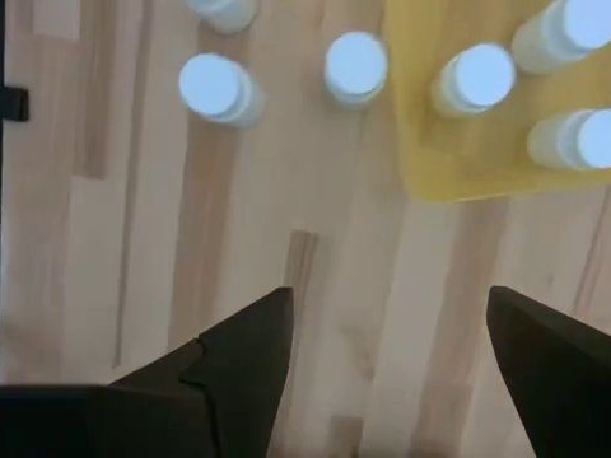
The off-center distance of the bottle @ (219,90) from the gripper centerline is 9.1 centimetres to the left.
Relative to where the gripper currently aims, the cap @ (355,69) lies 1.0 centimetres to the left and 6.0 centimetres up.
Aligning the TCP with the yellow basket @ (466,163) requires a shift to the right.
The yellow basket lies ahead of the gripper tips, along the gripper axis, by 22.6 centimetres.
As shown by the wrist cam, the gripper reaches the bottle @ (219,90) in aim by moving up.
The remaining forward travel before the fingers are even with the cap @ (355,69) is 16.6 centimetres.
